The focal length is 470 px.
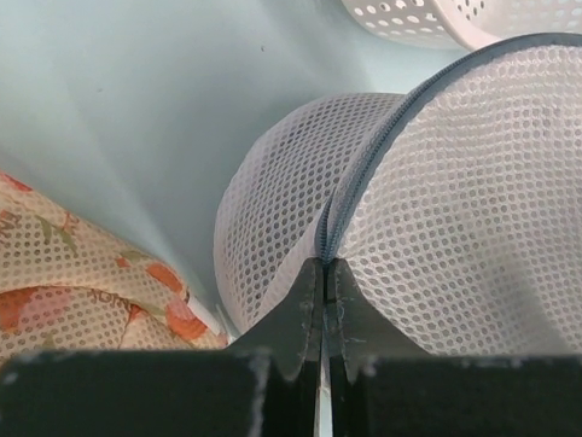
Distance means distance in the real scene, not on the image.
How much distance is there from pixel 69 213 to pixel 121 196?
1.17 inches

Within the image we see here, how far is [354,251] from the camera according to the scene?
5.98 inches

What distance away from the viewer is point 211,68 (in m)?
0.243

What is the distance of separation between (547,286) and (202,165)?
0.561 feet

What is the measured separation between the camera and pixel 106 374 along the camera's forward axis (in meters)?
0.035

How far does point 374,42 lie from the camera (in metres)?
0.305

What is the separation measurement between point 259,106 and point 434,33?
105 mm

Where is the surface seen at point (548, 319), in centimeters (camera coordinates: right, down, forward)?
(10.7, 4.2, 18.8)

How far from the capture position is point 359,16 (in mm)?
275

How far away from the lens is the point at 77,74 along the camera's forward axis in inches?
8.20

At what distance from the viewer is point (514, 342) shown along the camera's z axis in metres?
0.183

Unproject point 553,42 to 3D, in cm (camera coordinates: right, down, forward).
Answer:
(9.0, -6.0, 15.2)

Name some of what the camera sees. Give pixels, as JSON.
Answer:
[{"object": "mesh lid", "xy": [508, 197]}]

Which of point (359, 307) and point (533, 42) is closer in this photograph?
point (359, 307)

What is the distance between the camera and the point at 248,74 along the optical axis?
25.5 centimetres

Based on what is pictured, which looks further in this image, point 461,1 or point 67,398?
point 461,1

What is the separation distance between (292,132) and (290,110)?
0.070m

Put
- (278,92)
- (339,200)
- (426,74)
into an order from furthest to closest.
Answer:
1. (426,74)
2. (278,92)
3. (339,200)
